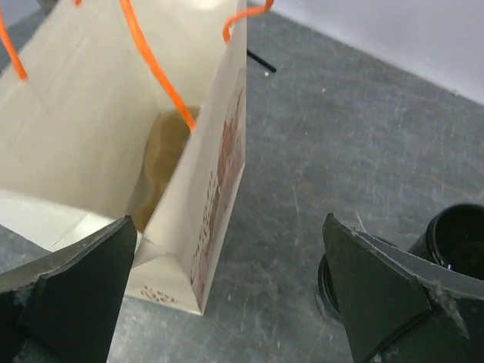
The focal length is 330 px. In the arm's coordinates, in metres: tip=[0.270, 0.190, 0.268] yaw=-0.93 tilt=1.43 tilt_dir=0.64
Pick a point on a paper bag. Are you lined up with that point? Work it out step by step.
Paper bag: at (50, 143)
Going straight down, the gripper lands at: (230, 320)
Error right in the picture ≈ -0.133 m
Error up in the picture ≈ 0.091 m
Picture right, in the arm's axes = (cos(yaw), sin(yaw)) = (cos(-0.93), sin(-0.93)) = (0.598, -0.802)
Picture up, in the arm's axes = (-sin(yaw), cos(yaw)) = (0.802, 0.598)
Move = error right × picture right + error up × picture up = -0.133 × (0.598, -0.802) + 0.091 × (0.802, 0.598) = (-0.007, 0.161) m
Target = tip + move = (0.270, 0.190) + (-0.007, 0.161) = (0.263, 0.351) m
Length of the move = √((-0.007)² + 0.161²) = 0.161 m
Lined up (within 0.02 m)? 0.161 ≥ 0.02, so no
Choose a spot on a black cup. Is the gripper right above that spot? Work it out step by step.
Black cup: at (471, 242)
Going straight down, the gripper lands at: (230, 320)
Error right in the picture ≈ 0.259 m
Error up in the picture ≈ 0.069 m
Picture right, in the arm's axes = (cos(yaw), sin(yaw)) = (cos(-0.93), sin(-0.93)) = (0.598, -0.802)
Picture up, in the arm's axes = (-sin(yaw), cos(yaw)) = (0.802, 0.598)
Move = error right × picture right + error up × picture up = 0.259 × (0.598, -0.802) + 0.069 × (0.802, 0.598) = (0.210, -0.166) m
Target = tip + move = (0.270, 0.190) + (0.210, -0.166) = (0.480, 0.024) m
Length of the move = √(0.210² + (-0.166)²) = 0.268 m
Lined up (within 0.02 m)? 0.268 ≥ 0.02, so no
